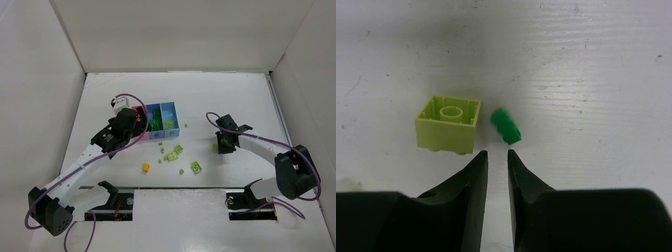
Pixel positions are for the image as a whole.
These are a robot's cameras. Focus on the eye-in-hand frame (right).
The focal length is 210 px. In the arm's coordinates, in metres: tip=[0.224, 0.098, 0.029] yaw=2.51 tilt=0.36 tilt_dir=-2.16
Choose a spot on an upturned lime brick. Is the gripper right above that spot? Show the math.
Upturned lime brick: at (447, 123)
Going straight down, the gripper lands at: (498, 148)
Gap right in the image: about -0.023 m
Gap up in the image: about 0.039 m
Image right, in the arm's axes = (cos(yaw), sin(yaw)) = (cos(2.51), sin(2.51)) = (-0.807, 0.590)
Image up, in the arm's axes = (-sin(yaw), cos(yaw)) = (-0.590, -0.807)
Move = gap right * image right + gap up * image up = -0.023 * (-0.807, 0.590) + 0.039 * (-0.590, -0.807) = (-0.004, -0.045) m
Goal = tip + move = (0.224, 0.098) + (-0.004, -0.045) = (0.220, 0.053) m
Length of the move = sqrt((-0.004)^2 + (-0.045)^2) = 0.045 m
Lined up (within 0.02 m)? 0.045 >= 0.02, so no
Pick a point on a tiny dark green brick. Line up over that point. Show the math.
Tiny dark green brick: at (504, 126)
Going straight down, the gripper lands at: (498, 148)
Gap right in the image: about 0.006 m
Gap up in the image: about 0.021 m
Image right, in the arm's axes = (cos(yaw), sin(yaw)) = (cos(2.51), sin(2.51)) = (-0.807, 0.590)
Image up, in the arm's axes = (-sin(yaw), cos(yaw)) = (-0.590, -0.807)
Move = gap right * image right + gap up * image up = 0.006 * (-0.807, 0.590) + 0.021 * (-0.590, -0.807) = (-0.017, -0.013) m
Goal = tip + move = (0.224, 0.098) + (-0.017, -0.013) = (0.207, 0.085) m
Length of the move = sqrt((-0.017)^2 + (-0.013)^2) = 0.021 m
Lined up before moving (within 0.02 m)? 0.021 >= 0.02, so no
